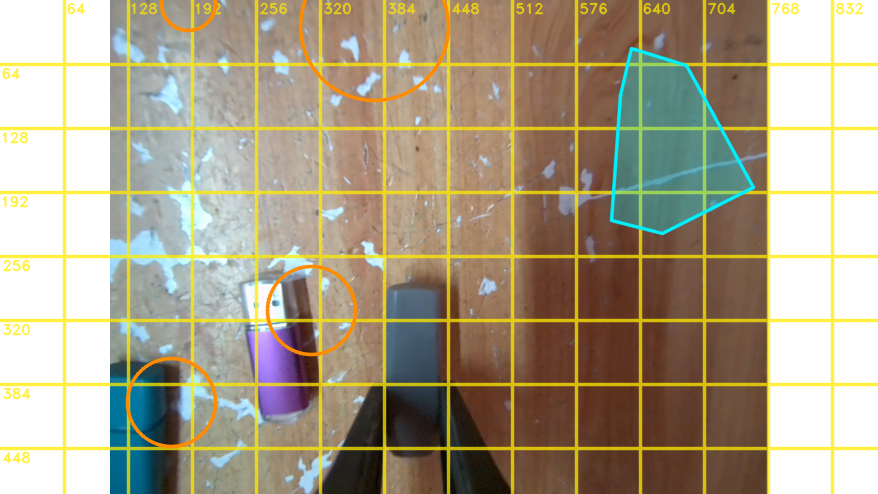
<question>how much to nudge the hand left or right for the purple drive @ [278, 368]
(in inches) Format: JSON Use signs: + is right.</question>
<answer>{"right_in": -2.0}</answer>
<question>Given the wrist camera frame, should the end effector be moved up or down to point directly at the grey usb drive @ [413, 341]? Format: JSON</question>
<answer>{"estimate": "up"}</answer>
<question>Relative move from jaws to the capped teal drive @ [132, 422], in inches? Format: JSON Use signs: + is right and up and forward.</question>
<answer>{"right_in": -3.9, "up_in": -0.3, "forward_in": -0.1}</answer>
